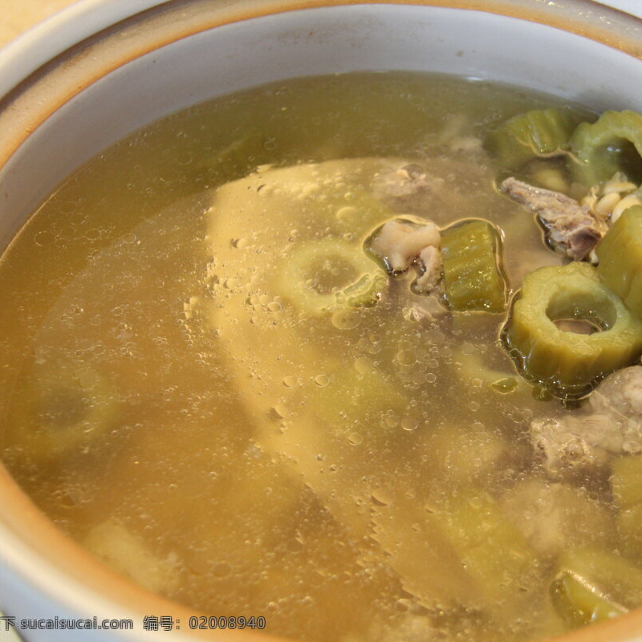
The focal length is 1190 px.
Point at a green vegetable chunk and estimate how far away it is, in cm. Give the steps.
Pixel: (562, 347)
Edges: (510, 314), (641, 348)
Span in the image = √((641 − 510)² + (348 − 314)²) = 135 px
Physical span ≈ 3.8 cm
Depth = focal length × physical span / span in the image = 1190 × 3.8 / 135 = 33.5 cm
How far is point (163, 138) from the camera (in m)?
0.387
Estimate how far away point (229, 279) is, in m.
0.349
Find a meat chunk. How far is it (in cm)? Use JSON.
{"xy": [612, 419], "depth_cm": 32.3}
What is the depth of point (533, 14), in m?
0.392
